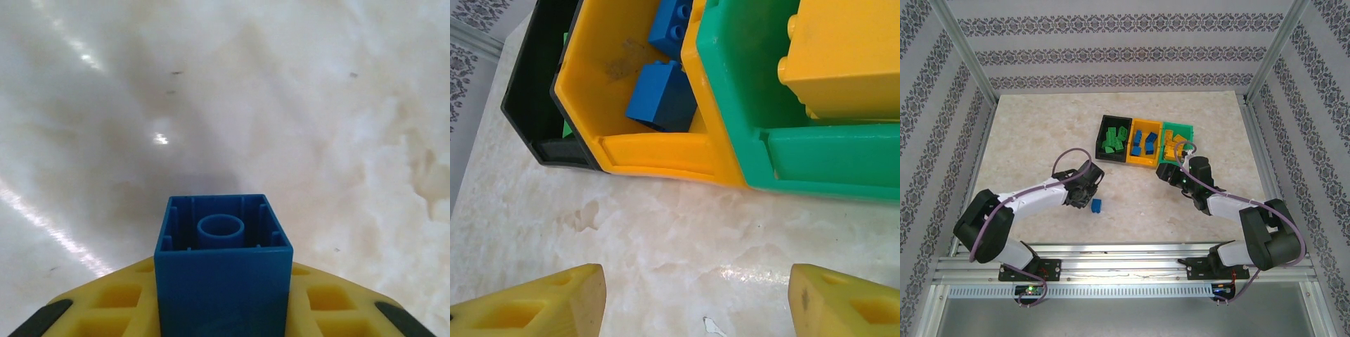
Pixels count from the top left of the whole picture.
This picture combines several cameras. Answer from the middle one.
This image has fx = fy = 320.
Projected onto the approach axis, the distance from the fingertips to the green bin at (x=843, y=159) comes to 3 centimeters.
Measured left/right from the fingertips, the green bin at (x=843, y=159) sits 5 centimeters right.
